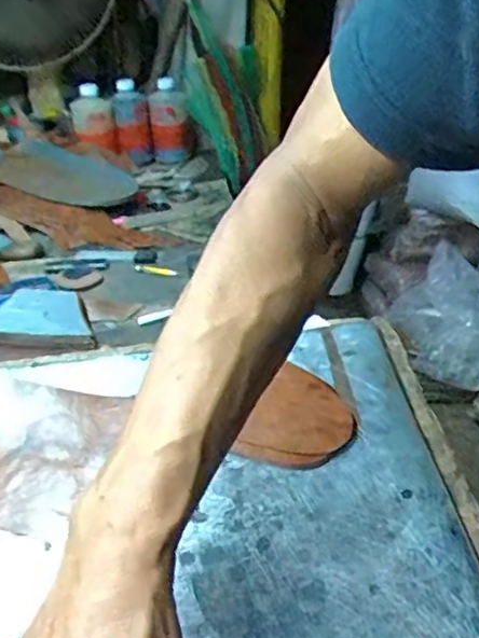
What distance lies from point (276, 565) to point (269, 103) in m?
1.12

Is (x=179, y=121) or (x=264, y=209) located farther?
(x=179, y=121)

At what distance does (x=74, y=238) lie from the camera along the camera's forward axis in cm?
94.0

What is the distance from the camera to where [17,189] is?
97.0cm

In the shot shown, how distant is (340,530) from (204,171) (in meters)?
0.83

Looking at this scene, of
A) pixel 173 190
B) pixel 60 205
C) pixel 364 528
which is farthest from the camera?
pixel 173 190

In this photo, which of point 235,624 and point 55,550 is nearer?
point 235,624

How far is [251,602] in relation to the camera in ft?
1.28

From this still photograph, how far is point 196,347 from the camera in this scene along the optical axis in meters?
0.32

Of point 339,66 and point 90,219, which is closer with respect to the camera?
point 339,66

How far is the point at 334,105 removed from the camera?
1.062 feet

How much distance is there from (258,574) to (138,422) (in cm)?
15.9

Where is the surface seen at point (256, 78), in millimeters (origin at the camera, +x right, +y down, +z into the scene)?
(35, -505, 1293)

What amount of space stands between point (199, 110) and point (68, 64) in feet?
0.87

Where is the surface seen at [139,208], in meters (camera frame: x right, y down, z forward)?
(-0.164, -0.182, 1.013)

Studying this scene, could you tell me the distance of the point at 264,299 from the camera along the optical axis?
1.092 feet

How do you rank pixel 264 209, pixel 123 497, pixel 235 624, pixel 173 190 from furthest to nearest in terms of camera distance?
1. pixel 173 190
2. pixel 235 624
3. pixel 264 209
4. pixel 123 497

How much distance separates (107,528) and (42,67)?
1.09m

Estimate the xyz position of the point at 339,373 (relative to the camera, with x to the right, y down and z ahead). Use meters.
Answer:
(0.089, 0.049, 0.558)

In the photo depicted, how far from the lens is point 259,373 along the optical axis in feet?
1.12

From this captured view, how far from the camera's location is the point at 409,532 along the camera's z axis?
420mm

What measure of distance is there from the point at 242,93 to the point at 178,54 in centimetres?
15.8

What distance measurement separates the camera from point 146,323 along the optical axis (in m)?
0.69
